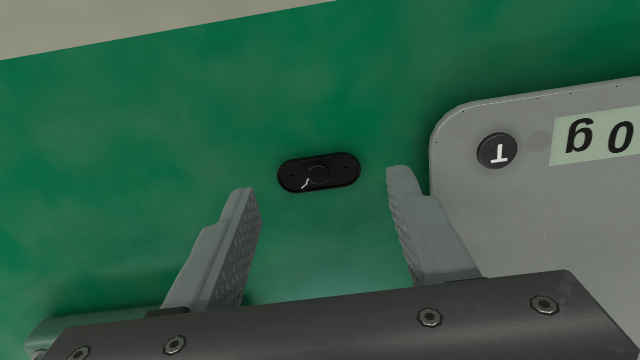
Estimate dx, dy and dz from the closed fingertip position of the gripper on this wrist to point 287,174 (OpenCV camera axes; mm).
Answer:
(-18, -10, 27)

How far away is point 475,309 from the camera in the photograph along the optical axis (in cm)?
6.8

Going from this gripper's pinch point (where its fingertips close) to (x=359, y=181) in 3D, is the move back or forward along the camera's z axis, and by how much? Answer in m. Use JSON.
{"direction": "forward", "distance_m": 0.032}

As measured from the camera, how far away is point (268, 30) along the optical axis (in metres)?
0.163

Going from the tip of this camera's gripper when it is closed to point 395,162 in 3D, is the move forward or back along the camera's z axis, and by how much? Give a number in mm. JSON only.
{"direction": "forward", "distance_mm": 27}

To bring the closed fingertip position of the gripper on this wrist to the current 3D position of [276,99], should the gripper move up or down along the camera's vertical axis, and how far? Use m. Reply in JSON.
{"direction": "up", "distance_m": 0.047}

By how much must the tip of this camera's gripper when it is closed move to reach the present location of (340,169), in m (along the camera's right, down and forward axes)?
(0.010, -0.013, 0.026)

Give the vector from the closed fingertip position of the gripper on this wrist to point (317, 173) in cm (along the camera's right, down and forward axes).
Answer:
(-0.2, -1.1, 2.4)

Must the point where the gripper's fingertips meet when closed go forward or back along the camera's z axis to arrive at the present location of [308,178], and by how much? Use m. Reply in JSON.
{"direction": "forward", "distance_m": 0.028}

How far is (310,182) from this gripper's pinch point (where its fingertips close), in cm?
3.1

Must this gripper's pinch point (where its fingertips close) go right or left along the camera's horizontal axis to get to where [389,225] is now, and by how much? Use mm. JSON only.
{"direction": "right", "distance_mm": 39}

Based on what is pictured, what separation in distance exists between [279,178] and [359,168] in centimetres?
4.3

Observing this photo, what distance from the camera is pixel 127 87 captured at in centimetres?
17.4

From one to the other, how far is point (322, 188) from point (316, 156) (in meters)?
0.018

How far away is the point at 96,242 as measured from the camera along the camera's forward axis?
0.215 m

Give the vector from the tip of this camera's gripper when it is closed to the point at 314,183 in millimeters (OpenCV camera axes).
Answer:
(-4, -5, 27)

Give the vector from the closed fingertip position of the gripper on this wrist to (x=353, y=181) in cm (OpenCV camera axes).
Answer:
(1.7, -0.6, 2.7)

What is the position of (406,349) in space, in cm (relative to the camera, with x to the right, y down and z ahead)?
(1.5, 3.0, 6.3)

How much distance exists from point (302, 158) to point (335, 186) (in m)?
0.024

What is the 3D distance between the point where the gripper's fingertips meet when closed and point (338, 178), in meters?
0.031
